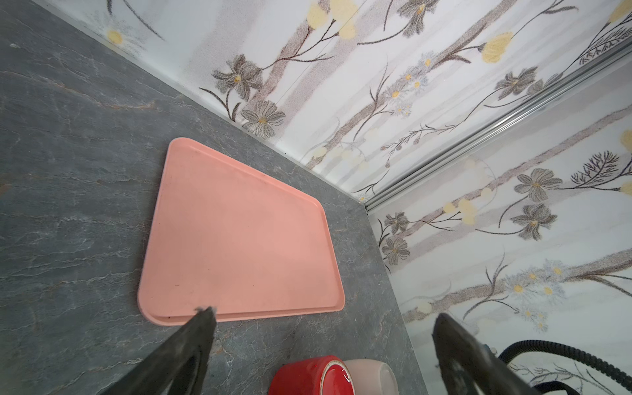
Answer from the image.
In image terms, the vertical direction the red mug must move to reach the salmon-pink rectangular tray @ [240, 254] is up.
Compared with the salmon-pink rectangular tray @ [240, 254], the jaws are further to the right in the image.
